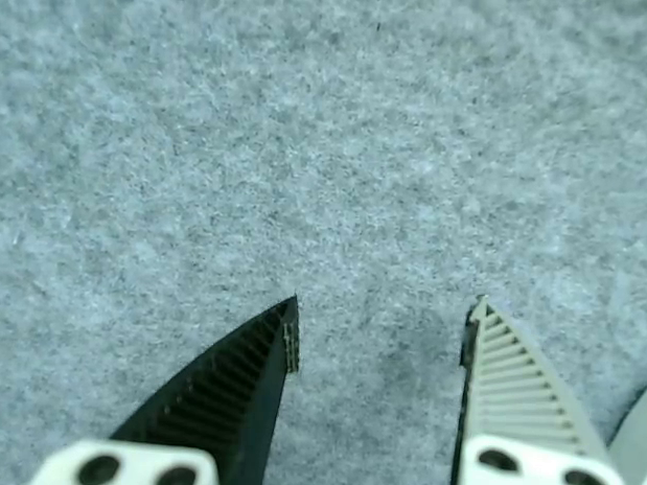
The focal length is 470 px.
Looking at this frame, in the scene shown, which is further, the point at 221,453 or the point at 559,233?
the point at 559,233

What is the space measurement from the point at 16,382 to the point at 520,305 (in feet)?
0.520

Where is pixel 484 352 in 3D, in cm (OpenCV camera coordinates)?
(3.5, 2.4, 10.3)

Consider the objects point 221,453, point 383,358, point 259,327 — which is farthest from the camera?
point 383,358

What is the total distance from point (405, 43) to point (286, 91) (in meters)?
0.032

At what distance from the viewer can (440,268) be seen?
139mm

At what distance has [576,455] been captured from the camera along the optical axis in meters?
0.075

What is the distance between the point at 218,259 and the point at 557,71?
0.342 ft

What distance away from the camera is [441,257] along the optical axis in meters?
0.138

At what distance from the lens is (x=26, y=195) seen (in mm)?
130

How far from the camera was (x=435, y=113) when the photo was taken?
0.125 metres

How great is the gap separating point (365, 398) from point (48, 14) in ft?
0.455

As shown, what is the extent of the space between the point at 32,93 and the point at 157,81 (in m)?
0.032

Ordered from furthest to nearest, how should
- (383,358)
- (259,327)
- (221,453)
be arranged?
(383,358)
(259,327)
(221,453)

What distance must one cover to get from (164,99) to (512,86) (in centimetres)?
9.0

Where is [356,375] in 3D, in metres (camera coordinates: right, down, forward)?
(0.011, 0.042, 0.150)

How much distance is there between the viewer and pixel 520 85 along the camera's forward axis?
12.4 cm

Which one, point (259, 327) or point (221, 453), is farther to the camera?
point (259, 327)

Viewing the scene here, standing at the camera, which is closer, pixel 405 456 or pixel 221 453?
pixel 221 453

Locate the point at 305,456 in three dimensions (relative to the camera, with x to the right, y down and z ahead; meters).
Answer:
(-0.006, 0.072, 0.159)

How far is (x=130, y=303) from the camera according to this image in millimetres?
140

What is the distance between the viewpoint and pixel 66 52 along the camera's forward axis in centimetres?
11.9

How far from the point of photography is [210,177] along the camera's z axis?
0.129m
